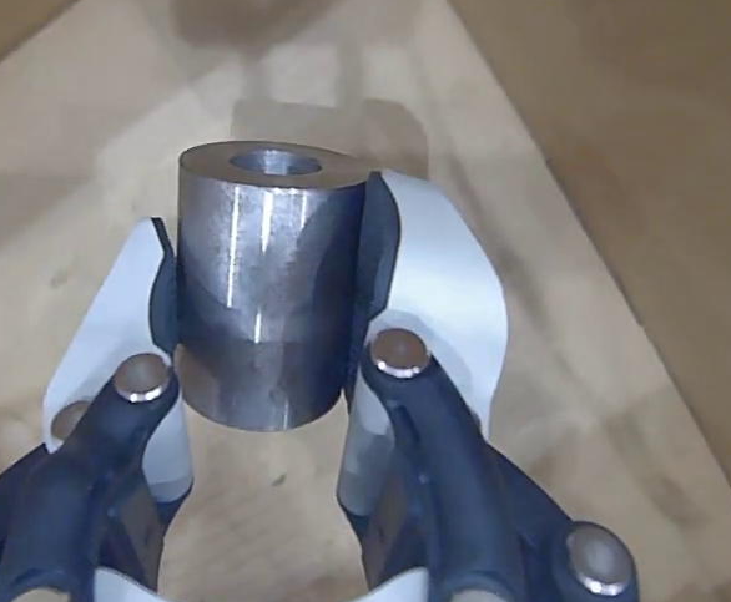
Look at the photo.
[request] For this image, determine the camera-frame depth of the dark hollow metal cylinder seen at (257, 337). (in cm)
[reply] Around 11.4 centimetres.
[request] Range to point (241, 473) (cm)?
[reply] About 20.5 centimetres.
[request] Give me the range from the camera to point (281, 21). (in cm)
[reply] Roughly 16.3 centimetres.
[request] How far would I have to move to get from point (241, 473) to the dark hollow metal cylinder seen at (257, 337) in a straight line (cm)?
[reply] Straight line: 10.6 centimetres.
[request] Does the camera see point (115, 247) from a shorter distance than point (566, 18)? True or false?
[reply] false
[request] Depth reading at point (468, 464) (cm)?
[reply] 7.6 centimetres or so.
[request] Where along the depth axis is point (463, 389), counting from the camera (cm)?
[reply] It's about 9.4 centimetres away.
